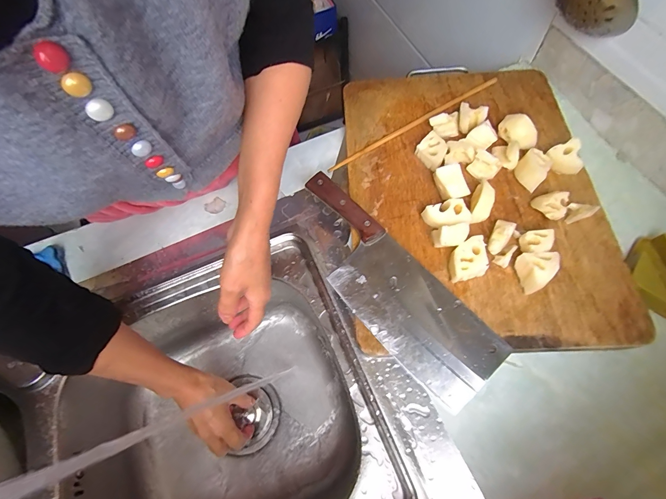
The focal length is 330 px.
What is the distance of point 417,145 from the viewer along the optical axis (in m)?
0.456

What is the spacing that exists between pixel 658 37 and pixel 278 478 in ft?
2.435

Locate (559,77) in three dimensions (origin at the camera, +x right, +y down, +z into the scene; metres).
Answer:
(0.352, -0.269, 0.520)

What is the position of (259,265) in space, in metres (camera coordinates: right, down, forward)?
(-0.079, 0.017, 0.355)

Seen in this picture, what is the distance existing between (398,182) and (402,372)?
0.239m

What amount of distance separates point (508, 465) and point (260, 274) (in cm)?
31.6

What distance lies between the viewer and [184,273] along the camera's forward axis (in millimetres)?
443

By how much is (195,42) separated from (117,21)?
46 millimetres

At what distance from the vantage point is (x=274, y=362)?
557 millimetres

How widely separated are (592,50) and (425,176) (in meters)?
0.291

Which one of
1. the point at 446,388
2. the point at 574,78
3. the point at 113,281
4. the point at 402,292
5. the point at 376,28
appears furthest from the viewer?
the point at 376,28

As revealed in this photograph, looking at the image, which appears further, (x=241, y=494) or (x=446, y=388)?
(x=241, y=494)

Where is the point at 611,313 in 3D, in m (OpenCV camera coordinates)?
(0.298, 0.069, 0.358)

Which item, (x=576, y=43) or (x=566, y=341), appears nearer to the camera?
(x=566, y=341)

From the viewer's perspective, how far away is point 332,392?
0.522m

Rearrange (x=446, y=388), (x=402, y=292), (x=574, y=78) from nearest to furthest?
(x=446, y=388)
(x=402, y=292)
(x=574, y=78)

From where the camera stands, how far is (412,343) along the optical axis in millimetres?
354

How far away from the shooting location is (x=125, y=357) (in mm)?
374

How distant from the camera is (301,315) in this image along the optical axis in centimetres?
56.0

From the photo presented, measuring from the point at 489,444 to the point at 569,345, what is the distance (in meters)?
0.132

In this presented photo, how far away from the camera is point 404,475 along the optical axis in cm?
33.8

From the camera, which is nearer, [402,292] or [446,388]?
[446,388]

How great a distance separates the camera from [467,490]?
12.82 inches
